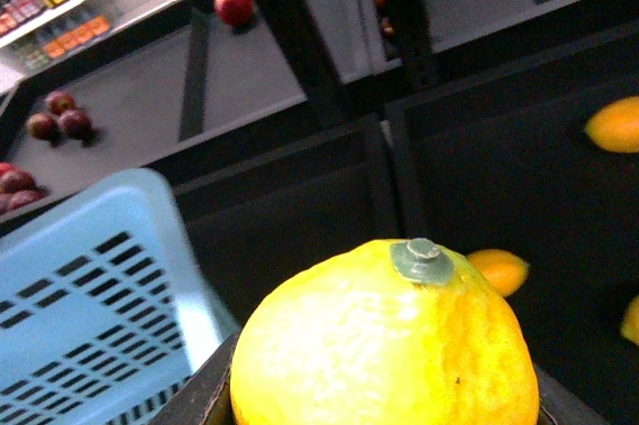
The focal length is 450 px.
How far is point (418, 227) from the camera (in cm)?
54.2
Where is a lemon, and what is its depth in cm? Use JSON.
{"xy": [386, 379], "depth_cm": 6.2}
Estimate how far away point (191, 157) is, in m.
0.847
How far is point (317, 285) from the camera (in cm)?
7.5
